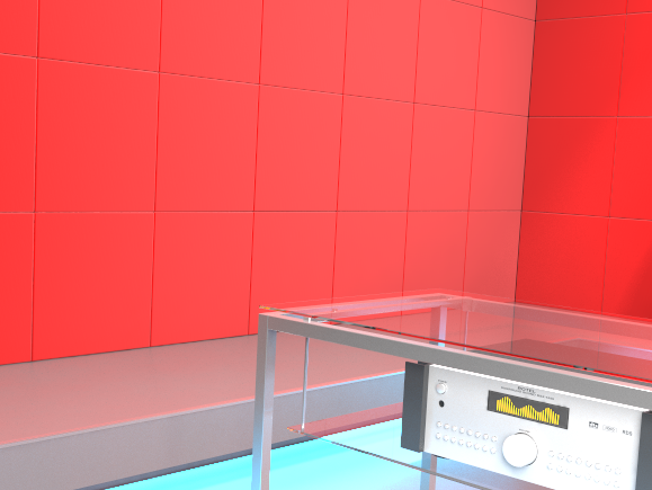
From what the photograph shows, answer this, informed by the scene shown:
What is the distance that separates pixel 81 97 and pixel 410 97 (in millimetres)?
1801

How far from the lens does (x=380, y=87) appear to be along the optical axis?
4.49 metres

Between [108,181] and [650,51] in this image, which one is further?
[650,51]

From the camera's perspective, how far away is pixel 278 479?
299 centimetres

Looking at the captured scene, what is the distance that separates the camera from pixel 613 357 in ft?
4.78

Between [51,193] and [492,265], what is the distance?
2716 millimetres

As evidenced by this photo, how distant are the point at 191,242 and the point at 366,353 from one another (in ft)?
2.56

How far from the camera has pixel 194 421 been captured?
2766mm

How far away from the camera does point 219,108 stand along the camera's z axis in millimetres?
3791

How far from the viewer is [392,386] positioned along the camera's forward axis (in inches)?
135

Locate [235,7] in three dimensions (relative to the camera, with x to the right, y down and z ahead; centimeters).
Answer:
(-34, -90, 381)

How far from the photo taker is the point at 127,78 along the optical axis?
3.46 meters

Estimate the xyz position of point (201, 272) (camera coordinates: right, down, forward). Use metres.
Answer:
(-0.48, 0.10, 3.79)

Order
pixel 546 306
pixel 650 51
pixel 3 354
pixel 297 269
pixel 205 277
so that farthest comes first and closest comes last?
1. pixel 650 51
2. pixel 297 269
3. pixel 205 277
4. pixel 3 354
5. pixel 546 306

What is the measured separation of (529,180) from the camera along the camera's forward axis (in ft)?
17.8

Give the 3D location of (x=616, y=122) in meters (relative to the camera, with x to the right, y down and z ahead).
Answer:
(1.44, -0.61, 5.09)

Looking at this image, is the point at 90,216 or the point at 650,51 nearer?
the point at 90,216

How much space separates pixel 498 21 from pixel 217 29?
1.90 metres

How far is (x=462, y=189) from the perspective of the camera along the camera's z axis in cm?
503

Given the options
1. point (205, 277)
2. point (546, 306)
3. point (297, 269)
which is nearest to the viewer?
point (546, 306)

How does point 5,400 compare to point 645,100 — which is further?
point 645,100

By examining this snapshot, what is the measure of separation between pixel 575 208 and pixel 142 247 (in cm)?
257

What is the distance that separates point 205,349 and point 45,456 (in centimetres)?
128
